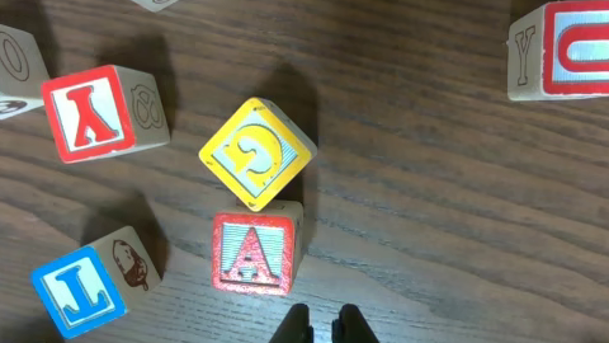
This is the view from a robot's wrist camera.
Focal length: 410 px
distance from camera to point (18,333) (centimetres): 19.9
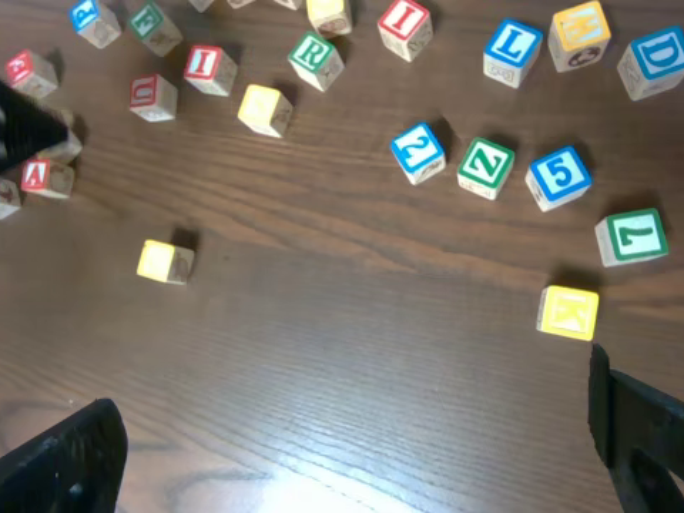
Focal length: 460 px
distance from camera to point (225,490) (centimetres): 37.1
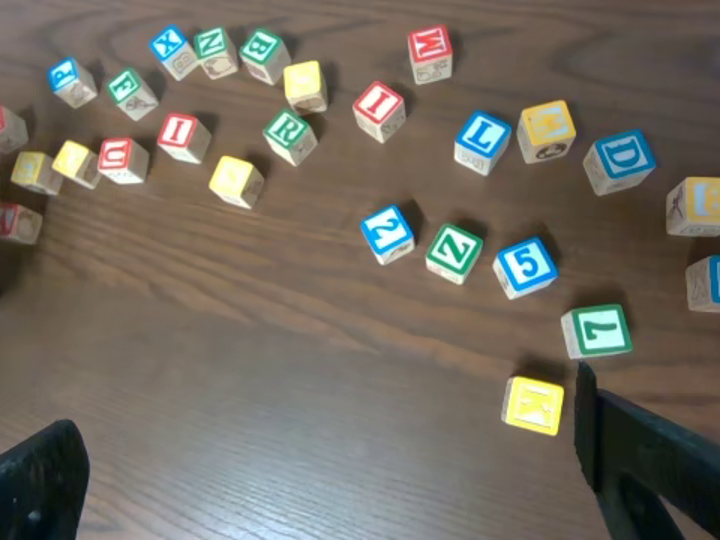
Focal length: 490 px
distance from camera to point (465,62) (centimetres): 41.5
